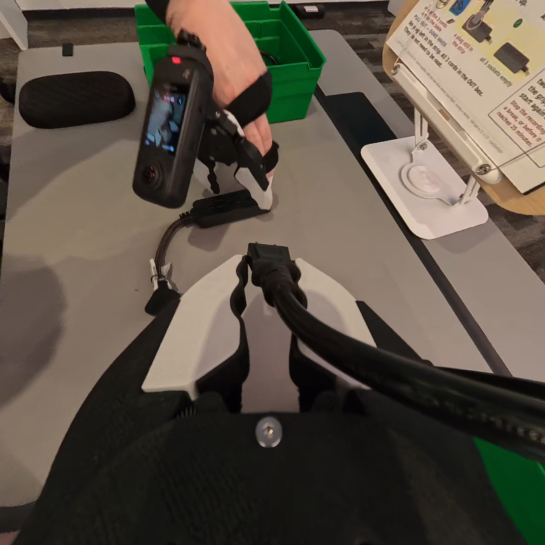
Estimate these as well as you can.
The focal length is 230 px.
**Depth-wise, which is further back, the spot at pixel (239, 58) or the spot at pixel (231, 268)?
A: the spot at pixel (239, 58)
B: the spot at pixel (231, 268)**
A

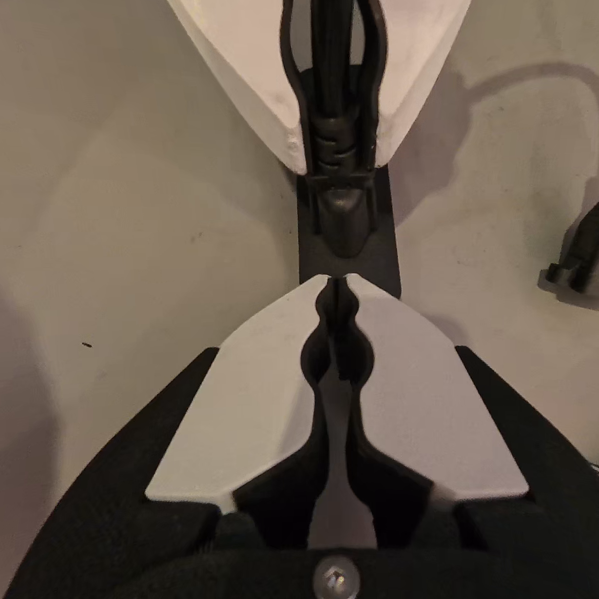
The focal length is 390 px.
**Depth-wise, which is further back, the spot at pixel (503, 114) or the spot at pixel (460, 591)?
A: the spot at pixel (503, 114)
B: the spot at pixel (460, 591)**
A

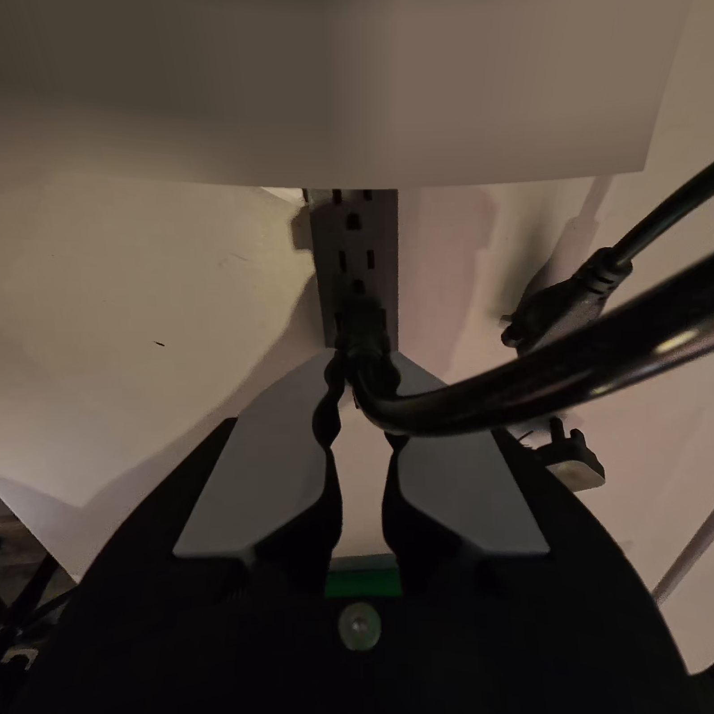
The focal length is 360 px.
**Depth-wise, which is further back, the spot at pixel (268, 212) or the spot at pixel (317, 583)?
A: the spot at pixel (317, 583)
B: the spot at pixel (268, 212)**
A

